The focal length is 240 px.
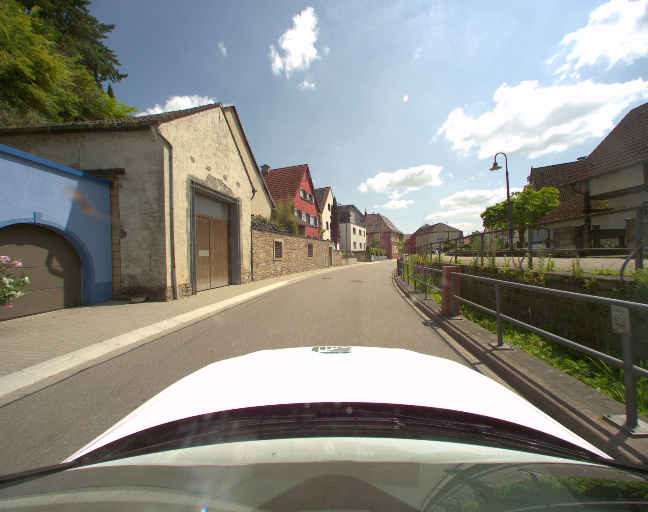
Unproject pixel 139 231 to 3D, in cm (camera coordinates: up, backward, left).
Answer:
(77, -789, 589)

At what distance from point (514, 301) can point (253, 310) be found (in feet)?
20.9

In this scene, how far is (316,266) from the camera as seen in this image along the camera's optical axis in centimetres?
2312

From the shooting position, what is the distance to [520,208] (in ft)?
73.9

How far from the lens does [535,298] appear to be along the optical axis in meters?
4.73

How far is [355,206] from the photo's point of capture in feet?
166

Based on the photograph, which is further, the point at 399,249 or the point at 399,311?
the point at 399,249

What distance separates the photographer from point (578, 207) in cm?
1614

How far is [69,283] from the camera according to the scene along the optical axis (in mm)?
7008

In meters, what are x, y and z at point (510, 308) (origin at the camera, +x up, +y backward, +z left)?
(-1.18, -5.50, -4.24)

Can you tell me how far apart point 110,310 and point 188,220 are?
3631mm

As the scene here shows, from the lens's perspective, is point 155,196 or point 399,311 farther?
point 155,196

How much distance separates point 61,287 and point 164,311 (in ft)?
9.80

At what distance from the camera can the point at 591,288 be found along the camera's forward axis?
11.7 ft

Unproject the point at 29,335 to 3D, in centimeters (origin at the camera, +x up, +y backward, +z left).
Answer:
(-146, -466, 547)

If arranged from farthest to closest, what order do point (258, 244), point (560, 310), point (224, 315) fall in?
point (258, 244) > point (224, 315) > point (560, 310)

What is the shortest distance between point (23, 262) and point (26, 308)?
1.87 m

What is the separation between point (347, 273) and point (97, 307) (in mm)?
15633

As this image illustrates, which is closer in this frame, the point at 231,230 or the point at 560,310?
the point at 560,310

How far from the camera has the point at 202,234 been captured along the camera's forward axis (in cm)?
1023

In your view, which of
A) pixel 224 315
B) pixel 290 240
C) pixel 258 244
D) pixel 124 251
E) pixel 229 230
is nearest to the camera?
pixel 224 315

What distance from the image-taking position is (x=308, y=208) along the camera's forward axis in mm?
28170

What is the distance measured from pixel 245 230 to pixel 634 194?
19403 millimetres
